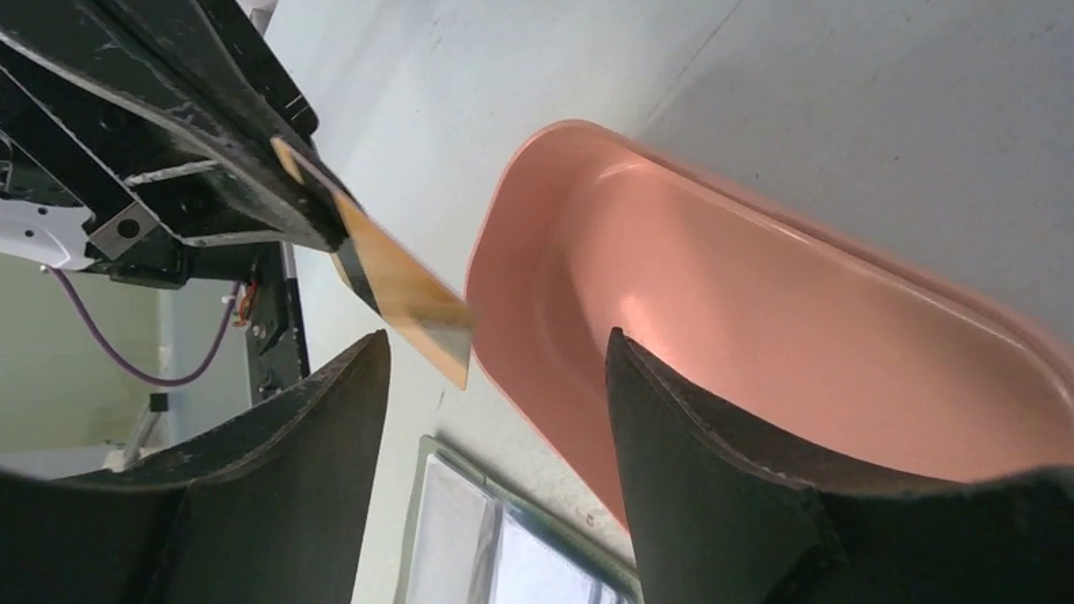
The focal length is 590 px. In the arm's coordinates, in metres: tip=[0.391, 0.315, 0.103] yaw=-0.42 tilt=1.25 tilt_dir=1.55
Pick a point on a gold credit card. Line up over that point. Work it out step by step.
Gold credit card: pixel (394, 284)
Spot straight below the gripper: (496, 344)
Offset right in the picture ≈ 0.006 m (measured in the arm's xy plane; from this camera angle, the point appears left of the landing spot)
Offset up in the picture ≈ 0.010 m
Picture right, in the arm's axes = (cos(yaw), sin(yaw)) = (cos(-0.42), sin(-0.42)) = (0.913, -0.408)
Picture up, in the arm's axes = (-sin(yaw), cos(yaw)) = (0.408, 0.913)
Move = offset right * picture right + offset up * picture up = 0.006 * (0.913, -0.408) + 0.010 * (0.408, 0.913) = (0.010, 0.007) m
Target = tip + move = (0.391, 0.315) + (0.010, 0.007) = (0.401, 0.322) m
Length of the move = sqrt(0.010^2 + 0.007^2) = 0.012 m
Lined up before the move (within 0.02 m)? 0.012 < 0.02, so yes
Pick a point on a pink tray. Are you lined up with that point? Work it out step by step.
Pink tray: pixel (851, 348)
Spot straight below the gripper: (496, 344)
Offset right in the picture ≈ 0.054 m
Offset up in the picture ≈ -0.001 m
Picture right, in the arm's axes = (cos(yaw), sin(yaw)) = (cos(-0.42), sin(-0.42)) = (0.913, -0.408)
Picture up, in the arm's axes = (-sin(yaw), cos(yaw)) = (0.408, 0.913)
Move = offset right * picture right + offset up * picture up = 0.054 * (0.913, -0.408) + (-0.001) * (0.408, 0.913) = (0.049, -0.023) m
Target = tip + move = (0.391, 0.315) + (0.049, -0.023) = (0.440, 0.292) m
Length of the move = sqrt(0.049^2 + (-0.023)^2) = 0.054 m
Lined up (within 0.02 m)? 0.054 >= 0.02, so no
